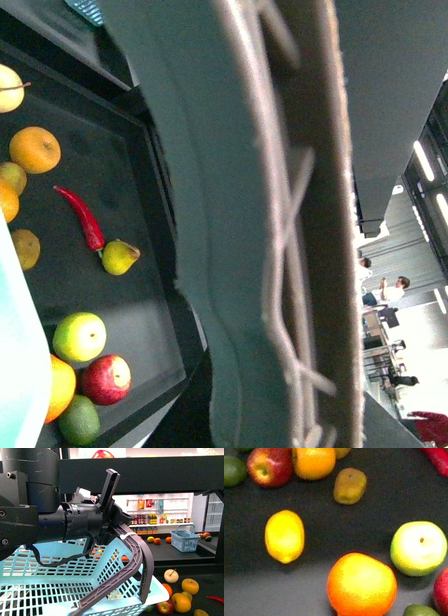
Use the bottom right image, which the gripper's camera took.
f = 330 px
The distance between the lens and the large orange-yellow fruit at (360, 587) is 42 centimeters.
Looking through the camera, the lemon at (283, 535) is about 51 centimeters away.
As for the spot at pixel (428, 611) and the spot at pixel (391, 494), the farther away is the spot at pixel (391, 494).
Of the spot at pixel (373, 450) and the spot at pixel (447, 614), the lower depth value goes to the spot at pixel (447, 614).
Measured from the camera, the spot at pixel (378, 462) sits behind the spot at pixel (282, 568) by 15 centimeters.
